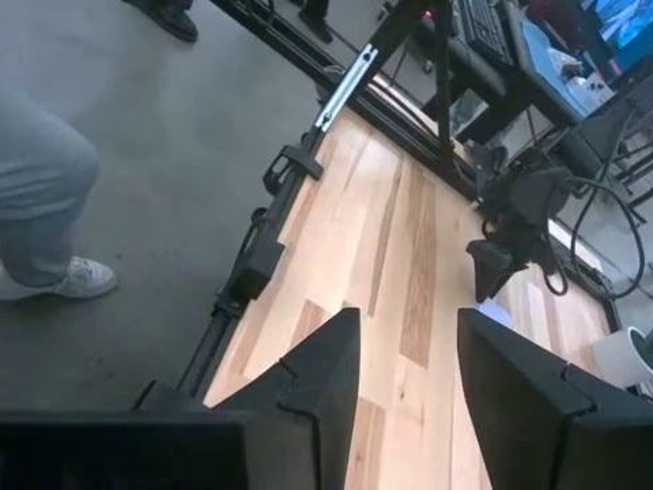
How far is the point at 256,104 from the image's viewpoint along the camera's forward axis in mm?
2082

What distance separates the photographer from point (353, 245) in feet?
1.87

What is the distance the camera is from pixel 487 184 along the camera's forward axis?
83.8 cm

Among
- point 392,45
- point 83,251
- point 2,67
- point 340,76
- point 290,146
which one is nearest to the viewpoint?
point 290,146

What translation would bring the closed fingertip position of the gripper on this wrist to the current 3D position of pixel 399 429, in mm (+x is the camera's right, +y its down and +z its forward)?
(56, 174, 347)

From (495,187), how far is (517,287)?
0.662ft

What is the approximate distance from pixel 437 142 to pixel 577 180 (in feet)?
1.13

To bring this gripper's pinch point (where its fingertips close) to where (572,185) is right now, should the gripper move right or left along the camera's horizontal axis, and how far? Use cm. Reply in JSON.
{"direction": "right", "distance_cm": 28.6}

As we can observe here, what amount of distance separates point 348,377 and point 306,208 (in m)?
0.48

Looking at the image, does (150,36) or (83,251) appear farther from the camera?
(150,36)

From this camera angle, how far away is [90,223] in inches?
52.85

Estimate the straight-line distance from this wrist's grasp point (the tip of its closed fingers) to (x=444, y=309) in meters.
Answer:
0.52

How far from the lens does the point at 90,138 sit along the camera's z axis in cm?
150.0

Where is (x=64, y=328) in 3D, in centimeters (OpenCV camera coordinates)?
(-64.9, 20.9, 115.7)

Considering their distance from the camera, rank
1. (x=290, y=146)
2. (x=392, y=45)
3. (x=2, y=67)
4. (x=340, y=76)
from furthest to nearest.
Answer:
(x=2, y=67) → (x=340, y=76) → (x=392, y=45) → (x=290, y=146)

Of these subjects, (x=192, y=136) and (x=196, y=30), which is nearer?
(x=192, y=136)

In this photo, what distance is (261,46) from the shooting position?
7.797 ft

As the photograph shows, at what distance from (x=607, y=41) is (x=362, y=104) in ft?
2.57

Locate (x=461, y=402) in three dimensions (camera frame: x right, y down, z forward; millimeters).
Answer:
(166, 193, 526)

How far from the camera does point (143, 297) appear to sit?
1.30 m

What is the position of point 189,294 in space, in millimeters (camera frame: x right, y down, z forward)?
(-409, 151, 1376)

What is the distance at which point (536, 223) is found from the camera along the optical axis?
53.8 cm

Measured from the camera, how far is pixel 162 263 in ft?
4.55

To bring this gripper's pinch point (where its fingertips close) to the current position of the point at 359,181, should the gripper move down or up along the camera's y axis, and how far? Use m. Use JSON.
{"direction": "up", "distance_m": 0.113}

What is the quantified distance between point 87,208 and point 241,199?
51.5 centimetres

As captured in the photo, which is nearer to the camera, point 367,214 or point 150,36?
point 367,214

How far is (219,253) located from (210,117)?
66.0cm
